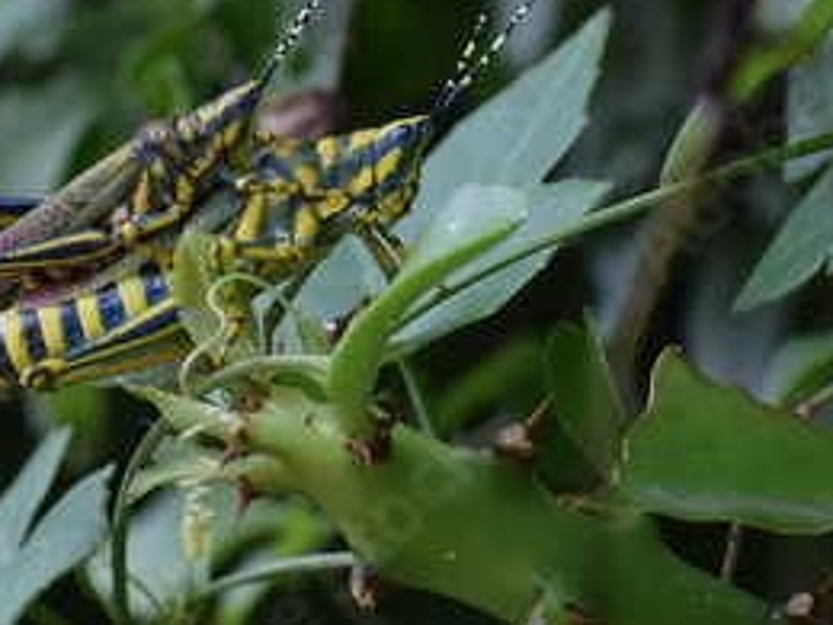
Let me check the distance from the plant stem at (703, 181) to the glossy green leaf at (491, 161). Measure in meters.
Answer: 0.056
which one closer to camera, the plant stem at (703, 181) or the yellow and black striped insect at (241, 232)?
Answer: plant stem
